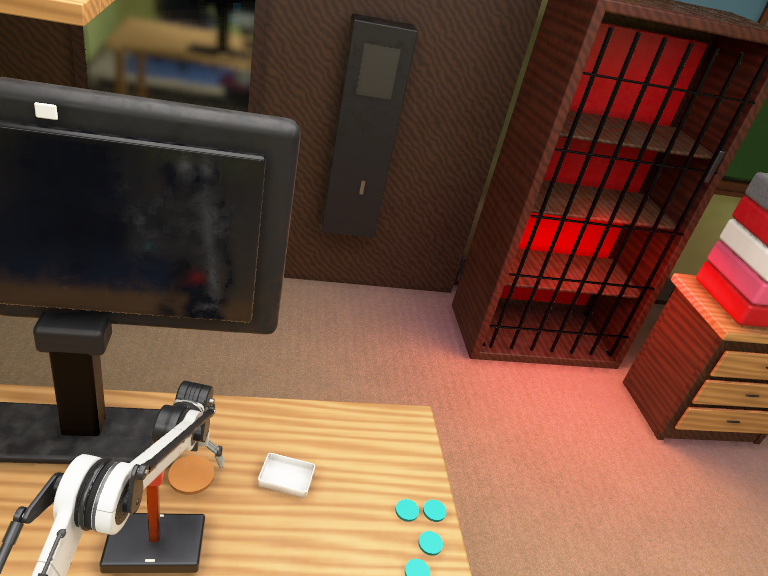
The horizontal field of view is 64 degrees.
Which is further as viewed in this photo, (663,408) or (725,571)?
(663,408)

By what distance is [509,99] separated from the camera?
3336 mm

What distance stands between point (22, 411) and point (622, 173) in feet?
10.123

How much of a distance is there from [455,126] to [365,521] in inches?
92.69

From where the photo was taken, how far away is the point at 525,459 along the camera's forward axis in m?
2.981

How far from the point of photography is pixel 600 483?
294.7 centimetres

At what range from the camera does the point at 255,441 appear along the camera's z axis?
5.927ft

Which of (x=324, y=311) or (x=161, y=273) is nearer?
(x=161, y=273)

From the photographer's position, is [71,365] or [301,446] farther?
[301,446]

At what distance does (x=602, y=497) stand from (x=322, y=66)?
2519 millimetres

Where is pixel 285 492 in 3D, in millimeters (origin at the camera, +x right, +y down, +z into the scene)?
(-270, 561, 1675)

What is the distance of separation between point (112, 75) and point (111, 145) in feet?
6.763

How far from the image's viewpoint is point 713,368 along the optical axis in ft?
9.869

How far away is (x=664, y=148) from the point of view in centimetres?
293.3

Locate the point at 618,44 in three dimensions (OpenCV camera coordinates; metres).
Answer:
(1.156, -1.201, 3.013)

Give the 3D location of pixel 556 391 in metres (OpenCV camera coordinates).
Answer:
(0.973, 0.584, 3.446)

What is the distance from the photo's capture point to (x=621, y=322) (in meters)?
3.652

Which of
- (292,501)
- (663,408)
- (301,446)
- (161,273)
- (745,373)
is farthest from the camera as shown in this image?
(663,408)

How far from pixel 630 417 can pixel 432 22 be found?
92.77 inches

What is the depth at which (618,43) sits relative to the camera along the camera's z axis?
301.0 centimetres

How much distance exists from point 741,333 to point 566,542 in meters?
1.261

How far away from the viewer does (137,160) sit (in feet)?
4.216

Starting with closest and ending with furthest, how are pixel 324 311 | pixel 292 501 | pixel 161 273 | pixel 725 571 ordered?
1. pixel 161 273
2. pixel 292 501
3. pixel 725 571
4. pixel 324 311
